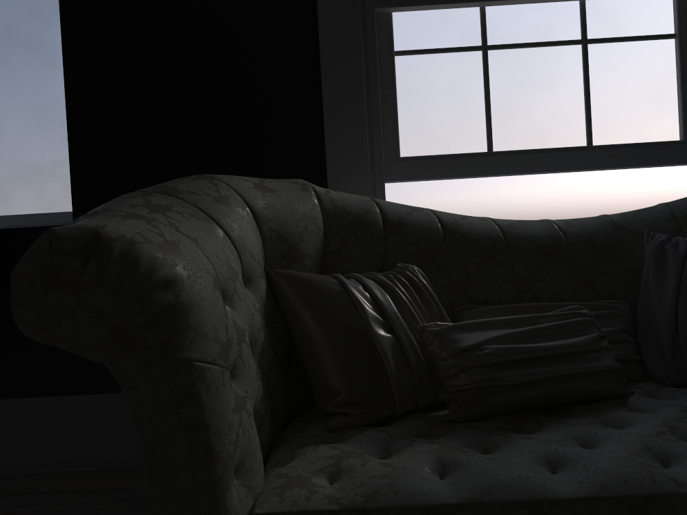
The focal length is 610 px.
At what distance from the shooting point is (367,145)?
2.55 metres

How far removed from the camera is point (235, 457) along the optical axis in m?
1.10

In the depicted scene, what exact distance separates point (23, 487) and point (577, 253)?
7.66 ft

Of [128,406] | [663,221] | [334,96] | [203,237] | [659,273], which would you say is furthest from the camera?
[334,96]

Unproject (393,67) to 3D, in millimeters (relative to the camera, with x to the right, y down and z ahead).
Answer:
(214, -814, 2642)

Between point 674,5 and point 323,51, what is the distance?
1517mm

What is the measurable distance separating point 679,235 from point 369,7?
1502 millimetres

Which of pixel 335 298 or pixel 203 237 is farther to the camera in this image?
pixel 335 298

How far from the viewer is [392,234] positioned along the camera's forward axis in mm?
1988

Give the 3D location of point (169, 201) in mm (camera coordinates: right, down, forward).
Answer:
(-406, -130, 1434)

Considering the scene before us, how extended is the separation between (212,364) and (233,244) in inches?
18.3

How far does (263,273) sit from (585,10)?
1.95 metres

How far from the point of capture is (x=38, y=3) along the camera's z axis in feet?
10.0

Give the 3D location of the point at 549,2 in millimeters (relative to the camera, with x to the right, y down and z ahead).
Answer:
(875, -1083, 2631)

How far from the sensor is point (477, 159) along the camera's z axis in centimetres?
263

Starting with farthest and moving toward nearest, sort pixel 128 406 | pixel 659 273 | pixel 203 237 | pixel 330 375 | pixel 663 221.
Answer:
pixel 663 221
pixel 659 273
pixel 330 375
pixel 203 237
pixel 128 406

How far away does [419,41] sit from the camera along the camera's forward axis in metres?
2.67

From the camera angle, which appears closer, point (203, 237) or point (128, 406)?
point (128, 406)

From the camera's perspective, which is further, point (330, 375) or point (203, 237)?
point (330, 375)

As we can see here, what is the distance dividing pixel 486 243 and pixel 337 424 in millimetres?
877

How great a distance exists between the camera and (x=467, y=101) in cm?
266

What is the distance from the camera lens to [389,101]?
2637mm

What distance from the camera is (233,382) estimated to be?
122 centimetres
